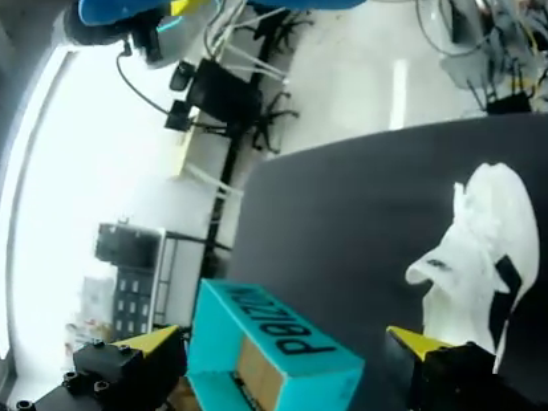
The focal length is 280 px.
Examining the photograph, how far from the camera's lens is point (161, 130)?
2852 mm

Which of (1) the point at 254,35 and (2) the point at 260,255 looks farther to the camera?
(1) the point at 254,35

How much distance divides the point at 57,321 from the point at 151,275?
1.416m

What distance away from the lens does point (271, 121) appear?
268.1cm

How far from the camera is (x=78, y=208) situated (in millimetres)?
2435

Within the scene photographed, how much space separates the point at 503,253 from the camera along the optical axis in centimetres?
21.2

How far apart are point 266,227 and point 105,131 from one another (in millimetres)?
2685

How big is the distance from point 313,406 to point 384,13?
2.368 metres

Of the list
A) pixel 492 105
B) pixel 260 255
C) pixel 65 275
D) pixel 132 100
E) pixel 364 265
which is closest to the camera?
pixel 364 265

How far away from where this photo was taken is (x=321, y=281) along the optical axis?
528mm

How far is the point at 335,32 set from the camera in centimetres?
218.8

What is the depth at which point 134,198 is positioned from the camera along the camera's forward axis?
2.721 meters

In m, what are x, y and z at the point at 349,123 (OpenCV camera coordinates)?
(0.492, -0.544, 1.751)

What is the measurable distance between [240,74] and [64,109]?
2106mm

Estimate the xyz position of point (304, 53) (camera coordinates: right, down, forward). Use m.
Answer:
(0.292, -1.562, 2.561)

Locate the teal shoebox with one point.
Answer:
(279, 383)

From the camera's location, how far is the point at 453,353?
67 millimetres

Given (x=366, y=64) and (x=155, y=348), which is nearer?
(x=155, y=348)
